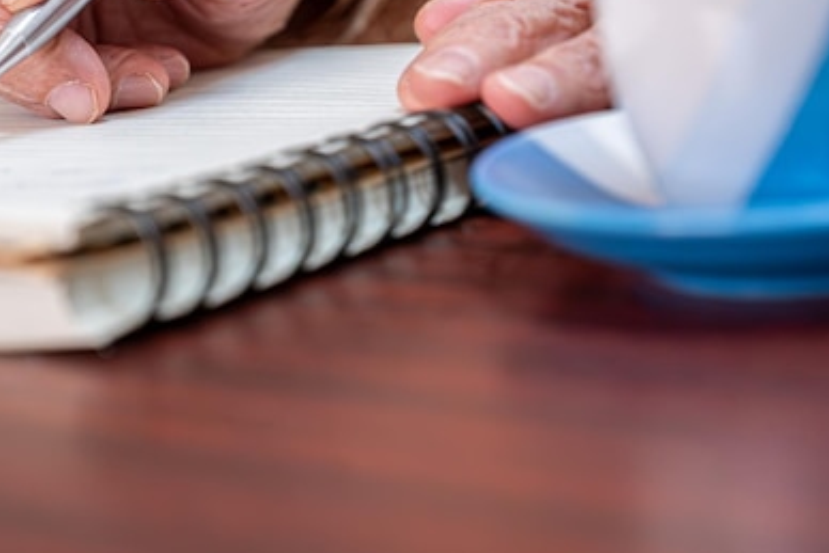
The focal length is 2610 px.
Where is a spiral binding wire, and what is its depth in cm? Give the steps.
Position in the image: (300, 199)
Edge pixels: (90, 242), (505, 131)
Size in the image = √((505 − 90)² + (242 − 131)²) = 430 px
Actual size ≈ 10.3 cm
Depth = focal length × actual size / size in the image = 2610 × 10.3 / 430 = 62.5 cm
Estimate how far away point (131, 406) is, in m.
0.575
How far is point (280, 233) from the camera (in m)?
0.618
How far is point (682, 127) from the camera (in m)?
0.579
